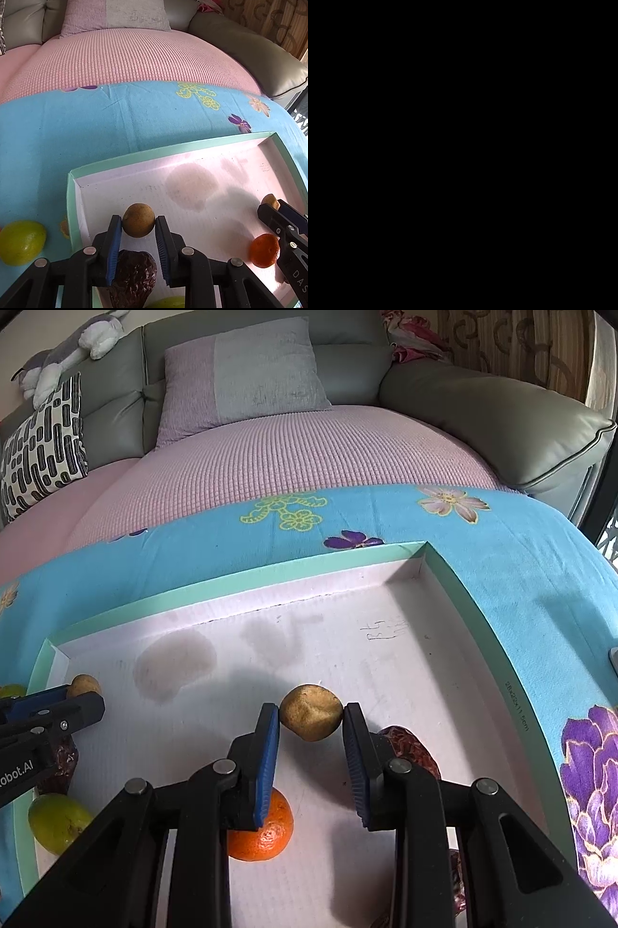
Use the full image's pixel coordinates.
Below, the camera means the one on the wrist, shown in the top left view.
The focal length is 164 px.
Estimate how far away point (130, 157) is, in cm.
13.8
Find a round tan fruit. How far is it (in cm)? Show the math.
Position in the image: (138, 220)
Edge pixels: (134, 238), (142, 203)
Apparent size = sqrt((142 - 134)^2 + (238 - 203)^2) = 36 px
Actual size: about 2.6 cm
Depth = focal length * actual size / apparent size = 164 * 2.6 / 36 = 11.8 cm
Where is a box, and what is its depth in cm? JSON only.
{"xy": [71, 202], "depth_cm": 11.6}
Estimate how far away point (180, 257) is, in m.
0.07
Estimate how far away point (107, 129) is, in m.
0.18
